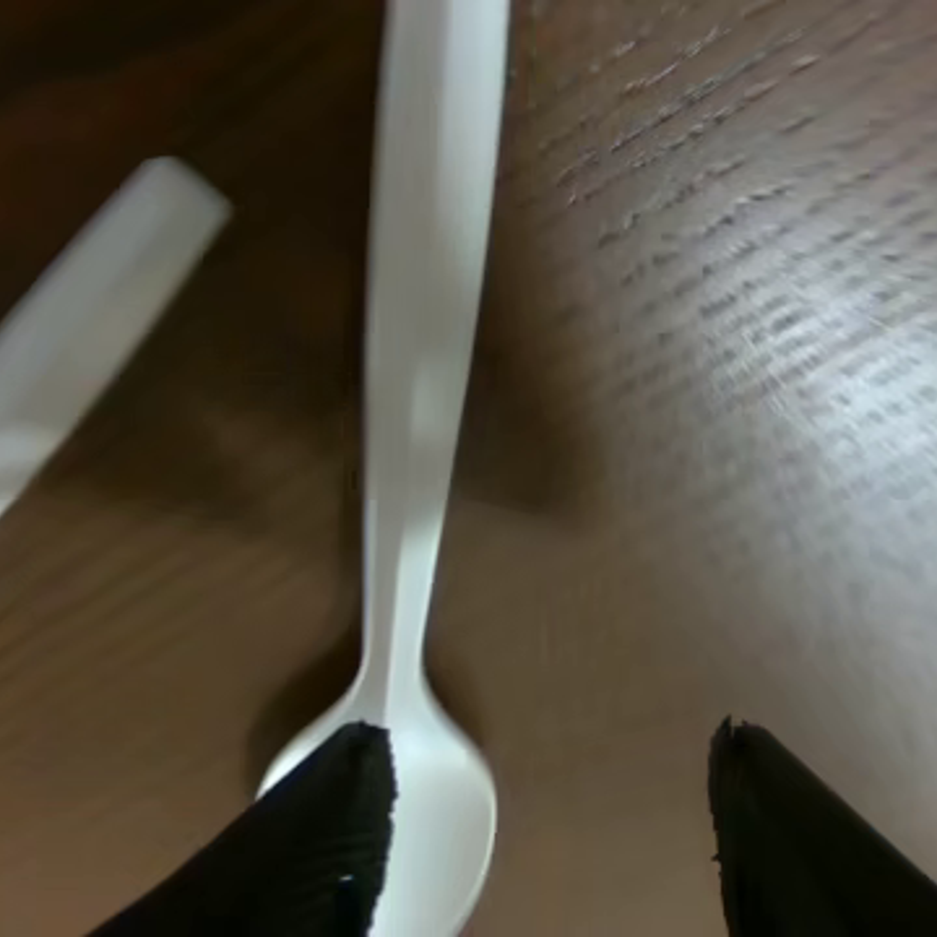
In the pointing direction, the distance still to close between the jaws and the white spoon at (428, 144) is 2 cm.
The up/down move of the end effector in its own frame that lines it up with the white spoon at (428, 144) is 6 cm up.
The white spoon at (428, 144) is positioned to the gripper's left.
